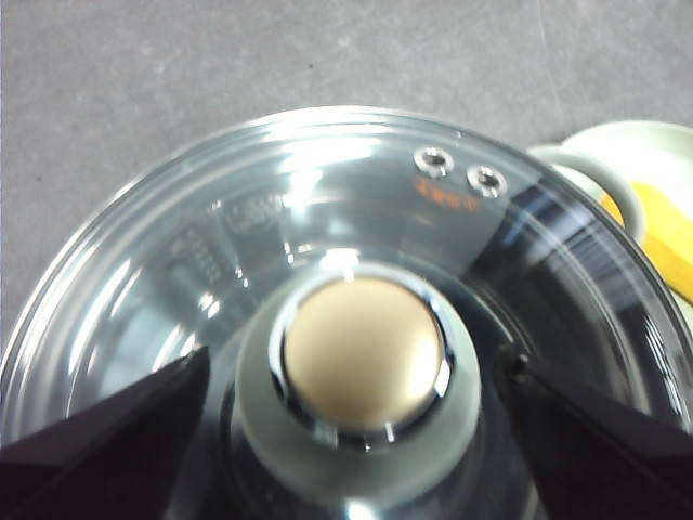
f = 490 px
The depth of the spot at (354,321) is 12.6 cm.
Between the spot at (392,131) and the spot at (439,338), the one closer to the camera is the spot at (439,338).
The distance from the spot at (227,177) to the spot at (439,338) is 12.8 cm.
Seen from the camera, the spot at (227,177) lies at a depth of 21.2 cm.
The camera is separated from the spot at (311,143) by 22.1 cm.
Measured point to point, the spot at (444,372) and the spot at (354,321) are 2.6 cm apart.
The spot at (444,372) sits 12.3 cm from the camera.
